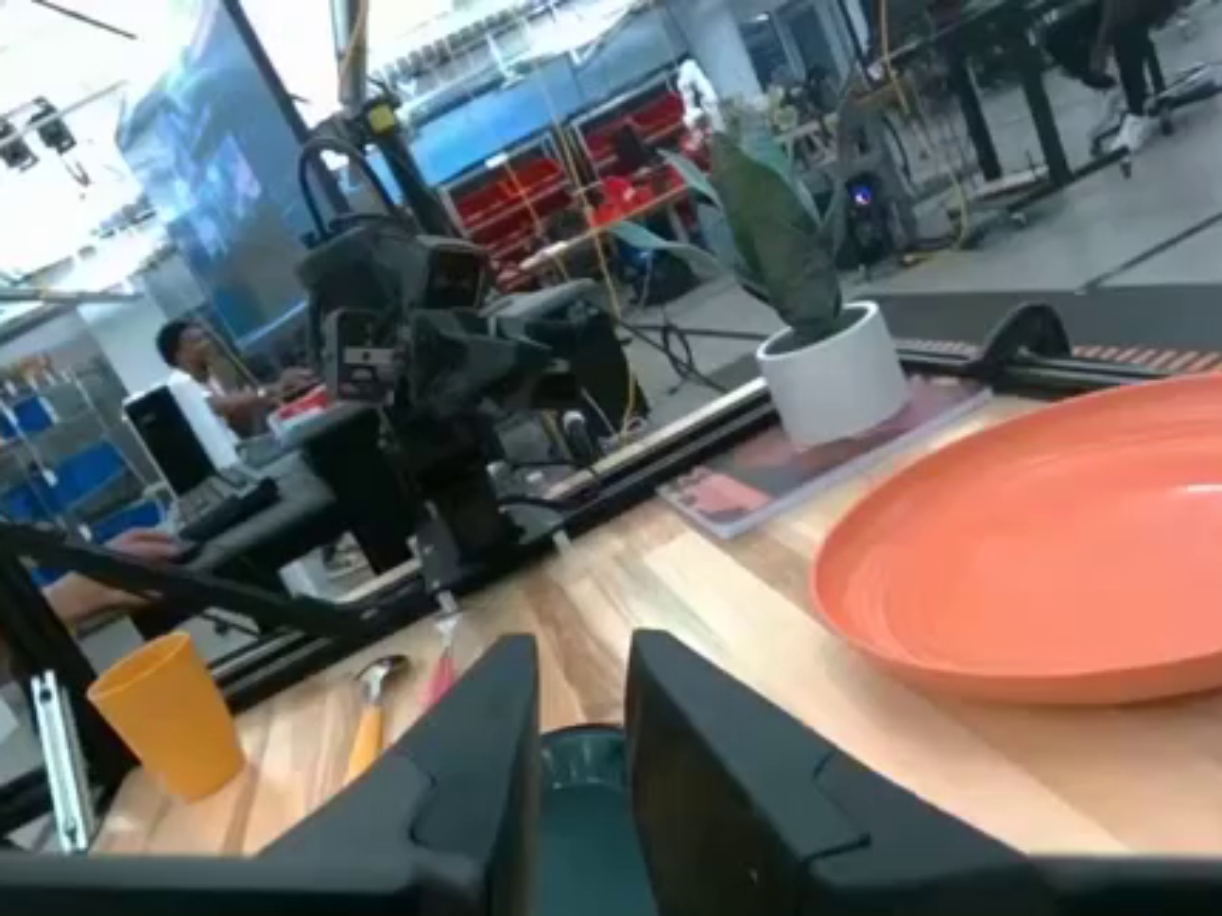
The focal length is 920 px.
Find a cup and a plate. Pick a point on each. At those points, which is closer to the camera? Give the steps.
Cup: at (154, 693), depth: about 59.5 cm
Plate: at (1124, 551), depth: about 41.7 cm
Depths: 41.7 < 59.5
Closer: plate
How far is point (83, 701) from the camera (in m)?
0.752
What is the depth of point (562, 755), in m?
0.455
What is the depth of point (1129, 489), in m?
0.457
